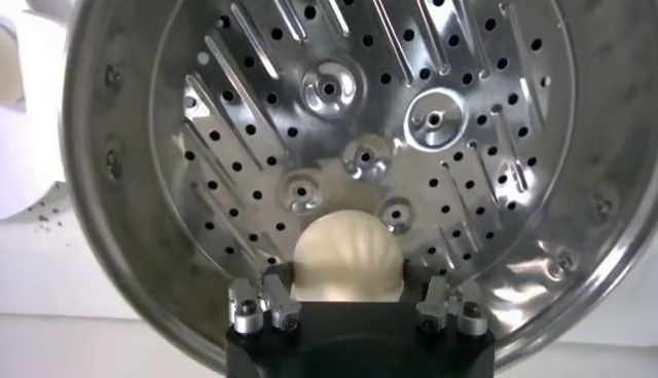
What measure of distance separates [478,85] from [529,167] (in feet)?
0.24

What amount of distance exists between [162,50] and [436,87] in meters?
0.16

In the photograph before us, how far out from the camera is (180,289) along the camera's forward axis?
217 millimetres

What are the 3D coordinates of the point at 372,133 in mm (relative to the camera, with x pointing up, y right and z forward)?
(39, 26, 224)

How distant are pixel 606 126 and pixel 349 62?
157 mm

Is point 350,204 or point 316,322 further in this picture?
point 350,204

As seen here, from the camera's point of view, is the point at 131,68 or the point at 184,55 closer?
the point at 131,68

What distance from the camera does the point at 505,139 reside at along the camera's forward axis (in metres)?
0.23

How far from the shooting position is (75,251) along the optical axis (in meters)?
0.43

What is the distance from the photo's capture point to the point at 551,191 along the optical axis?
23.9cm

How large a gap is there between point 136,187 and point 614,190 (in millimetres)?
281

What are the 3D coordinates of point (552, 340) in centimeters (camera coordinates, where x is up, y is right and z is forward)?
(-9.2, 13.6, 21.0)

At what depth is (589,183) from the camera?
214 mm

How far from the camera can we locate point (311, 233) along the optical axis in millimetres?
238

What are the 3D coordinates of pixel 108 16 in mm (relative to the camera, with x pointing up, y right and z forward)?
(71, -90, 136)

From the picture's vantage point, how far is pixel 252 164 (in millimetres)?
231

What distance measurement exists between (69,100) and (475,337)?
19.5 cm

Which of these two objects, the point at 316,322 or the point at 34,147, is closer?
the point at 316,322

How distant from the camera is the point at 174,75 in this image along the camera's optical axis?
0.20 metres

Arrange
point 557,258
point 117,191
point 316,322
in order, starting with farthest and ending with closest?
1. point 557,258
2. point 117,191
3. point 316,322

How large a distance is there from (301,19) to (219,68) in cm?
5.7

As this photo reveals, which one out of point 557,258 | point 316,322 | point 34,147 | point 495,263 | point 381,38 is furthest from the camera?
point 34,147

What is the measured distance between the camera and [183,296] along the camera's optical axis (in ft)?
0.71
